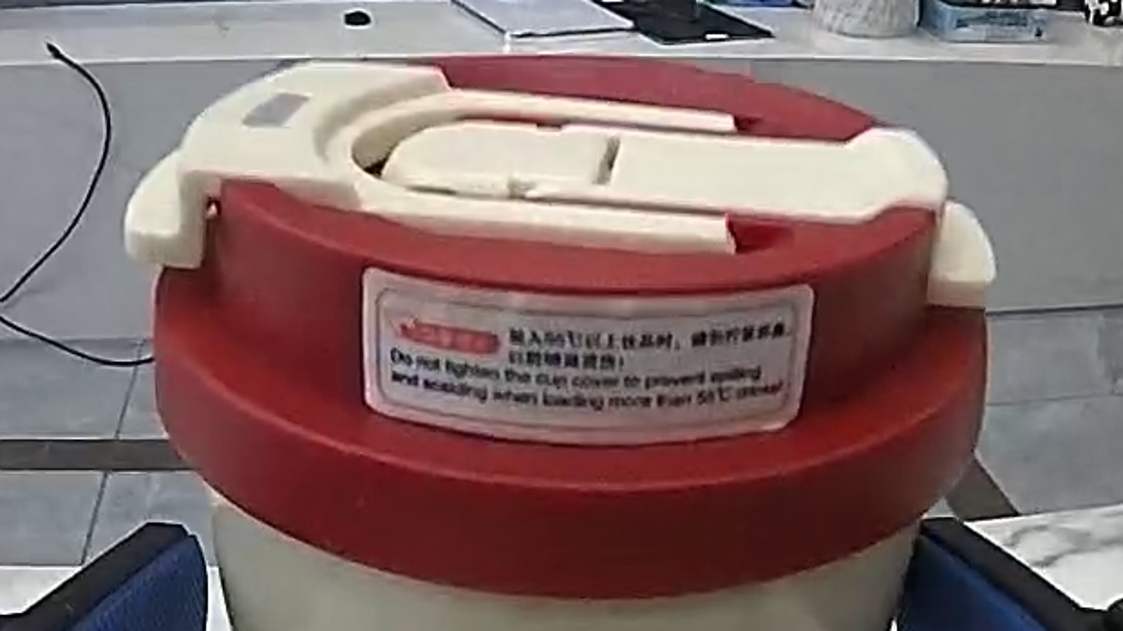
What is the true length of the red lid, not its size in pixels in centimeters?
7.0
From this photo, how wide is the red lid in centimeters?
2.7
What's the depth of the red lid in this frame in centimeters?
10.8
